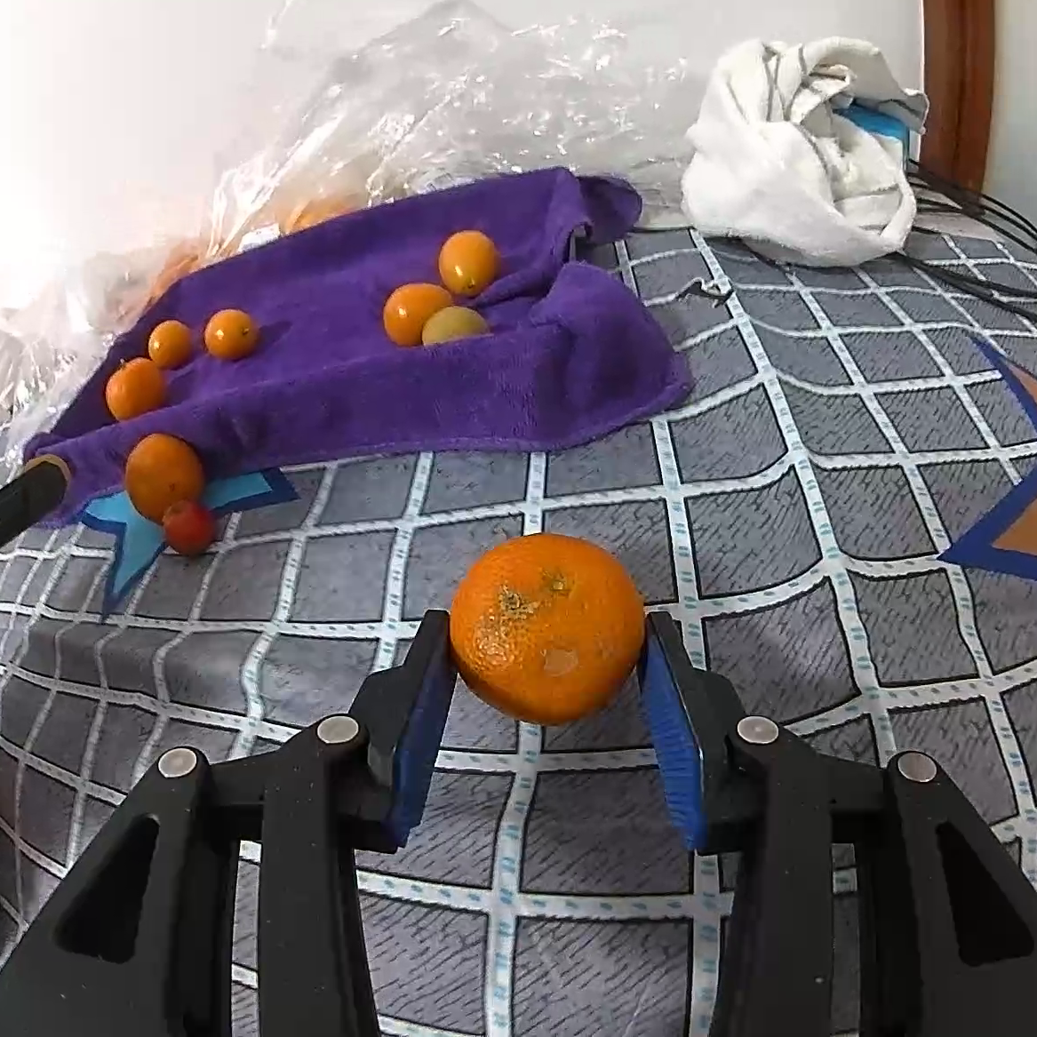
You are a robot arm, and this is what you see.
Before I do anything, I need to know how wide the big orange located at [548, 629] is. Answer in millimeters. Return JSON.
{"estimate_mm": 39}
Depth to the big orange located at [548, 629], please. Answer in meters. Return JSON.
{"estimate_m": 0.101}
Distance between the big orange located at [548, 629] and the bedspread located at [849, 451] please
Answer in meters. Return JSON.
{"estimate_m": 0.116}
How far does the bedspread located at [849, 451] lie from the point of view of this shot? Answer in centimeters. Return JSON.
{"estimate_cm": 15.5}
